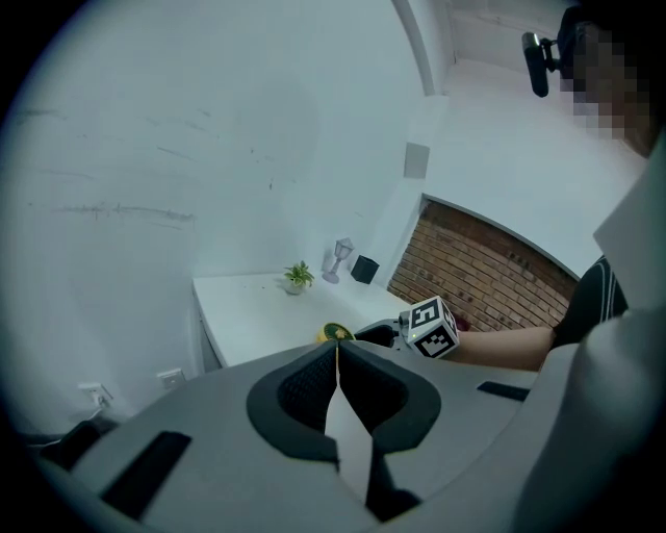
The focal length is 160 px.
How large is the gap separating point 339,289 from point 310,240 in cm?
22.0

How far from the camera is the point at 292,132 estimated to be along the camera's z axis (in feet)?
1.05

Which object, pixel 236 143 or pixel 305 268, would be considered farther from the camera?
pixel 305 268

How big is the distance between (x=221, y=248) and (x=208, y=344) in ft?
0.84

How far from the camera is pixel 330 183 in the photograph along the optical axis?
507 mm

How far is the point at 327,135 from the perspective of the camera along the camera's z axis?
0.40m

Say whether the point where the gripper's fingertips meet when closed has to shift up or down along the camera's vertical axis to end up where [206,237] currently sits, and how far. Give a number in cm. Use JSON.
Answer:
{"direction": "up", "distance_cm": 11.6}

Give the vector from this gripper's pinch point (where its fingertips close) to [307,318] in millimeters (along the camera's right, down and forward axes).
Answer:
(-73, 76, 264)

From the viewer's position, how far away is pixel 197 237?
27.7 centimetres

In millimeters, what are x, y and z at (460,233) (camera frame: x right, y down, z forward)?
(882, -223, 915)

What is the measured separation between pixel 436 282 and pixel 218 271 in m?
1.23

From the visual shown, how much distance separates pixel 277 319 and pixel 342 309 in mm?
221

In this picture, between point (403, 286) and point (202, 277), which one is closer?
point (202, 277)

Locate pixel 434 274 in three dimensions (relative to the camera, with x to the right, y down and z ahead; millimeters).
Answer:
(722, 63, 1019)

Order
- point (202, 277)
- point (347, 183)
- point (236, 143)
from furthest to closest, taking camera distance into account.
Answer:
1. point (347, 183)
2. point (202, 277)
3. point (236, 143)

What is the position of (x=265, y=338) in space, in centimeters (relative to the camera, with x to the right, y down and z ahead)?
(-12.6, 13.6, 26.2)

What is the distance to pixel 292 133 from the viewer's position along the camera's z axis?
0.32 m

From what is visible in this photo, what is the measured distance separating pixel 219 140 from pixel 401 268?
4.027ft

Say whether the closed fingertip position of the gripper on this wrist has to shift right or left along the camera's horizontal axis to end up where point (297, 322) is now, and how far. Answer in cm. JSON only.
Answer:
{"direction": "left", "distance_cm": 9.3}

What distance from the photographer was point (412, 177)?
899 millimetres

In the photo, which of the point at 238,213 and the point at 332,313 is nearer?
the point at 238,213

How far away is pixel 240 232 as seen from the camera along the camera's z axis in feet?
1.17

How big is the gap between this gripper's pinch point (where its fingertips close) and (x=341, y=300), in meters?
0.43

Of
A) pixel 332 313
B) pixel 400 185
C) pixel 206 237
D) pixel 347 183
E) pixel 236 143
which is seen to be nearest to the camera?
pixel 236 143

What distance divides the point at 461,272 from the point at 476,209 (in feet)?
1.40

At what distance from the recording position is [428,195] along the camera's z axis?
90.8cm

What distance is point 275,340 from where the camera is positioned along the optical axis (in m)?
0.27
